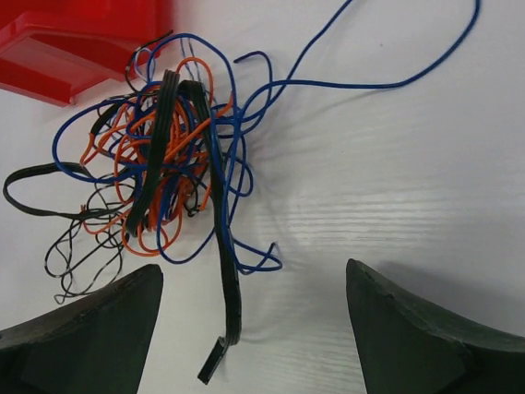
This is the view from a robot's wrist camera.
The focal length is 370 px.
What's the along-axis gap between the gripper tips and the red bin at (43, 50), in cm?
The red bin at (43, 50) is 14.7 centimeters ahead.
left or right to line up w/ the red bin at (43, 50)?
Pretty sure it's left.
